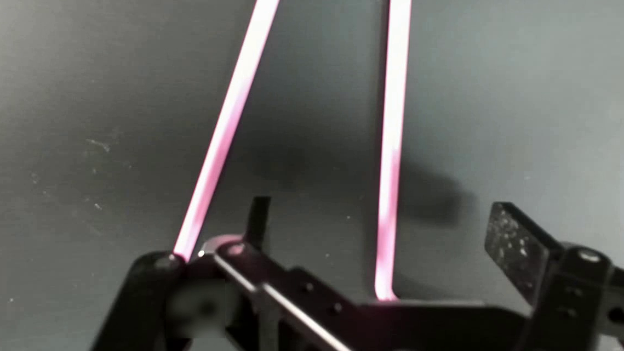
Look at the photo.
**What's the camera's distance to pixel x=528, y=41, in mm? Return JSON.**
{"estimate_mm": 156}

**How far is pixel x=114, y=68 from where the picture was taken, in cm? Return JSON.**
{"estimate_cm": 15.9}

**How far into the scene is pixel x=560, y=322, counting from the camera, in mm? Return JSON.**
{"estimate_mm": 83}

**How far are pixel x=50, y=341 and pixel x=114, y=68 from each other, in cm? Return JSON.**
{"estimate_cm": 13.8}

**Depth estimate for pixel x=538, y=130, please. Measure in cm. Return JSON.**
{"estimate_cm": 16.6}

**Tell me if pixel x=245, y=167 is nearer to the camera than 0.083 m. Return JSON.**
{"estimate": false}

